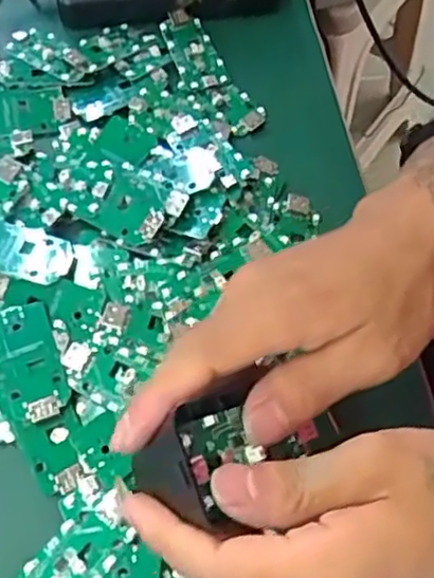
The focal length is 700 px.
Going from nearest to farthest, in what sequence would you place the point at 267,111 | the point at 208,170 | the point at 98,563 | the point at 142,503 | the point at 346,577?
the point at 346,577 < the point at 142,503 < the point at 98,563 < the point at 208,170 < the point at 267,111

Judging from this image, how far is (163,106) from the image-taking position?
1.439 ft

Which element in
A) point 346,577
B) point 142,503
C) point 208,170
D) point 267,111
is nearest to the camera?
point 346,577

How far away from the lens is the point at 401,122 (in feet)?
4.110

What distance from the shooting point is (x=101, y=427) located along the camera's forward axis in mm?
345

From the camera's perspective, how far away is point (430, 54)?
153.0cm

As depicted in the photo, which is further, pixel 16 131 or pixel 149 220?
pixel 16 131

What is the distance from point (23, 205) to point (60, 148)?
0.155ft

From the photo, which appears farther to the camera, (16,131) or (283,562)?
(16,131)

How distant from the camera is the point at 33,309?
370mm

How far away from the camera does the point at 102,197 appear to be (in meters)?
0.390

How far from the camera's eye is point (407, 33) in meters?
1.017

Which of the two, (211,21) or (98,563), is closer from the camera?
(98,563)

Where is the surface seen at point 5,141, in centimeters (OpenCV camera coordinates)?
(-12.8, -8.9, 41.9)

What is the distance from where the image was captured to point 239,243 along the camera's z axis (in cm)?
38.7

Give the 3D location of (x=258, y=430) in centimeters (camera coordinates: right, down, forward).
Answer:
(1.5, 5.1, 26.0)

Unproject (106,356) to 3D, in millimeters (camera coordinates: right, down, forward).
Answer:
(-56, 34, 359)

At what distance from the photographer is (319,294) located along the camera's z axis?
26.5 centimetres

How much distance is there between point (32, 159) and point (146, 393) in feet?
0.700

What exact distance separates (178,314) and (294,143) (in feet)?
0.487

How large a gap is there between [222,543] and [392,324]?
4.01 inches

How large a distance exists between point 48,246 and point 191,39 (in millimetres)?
184
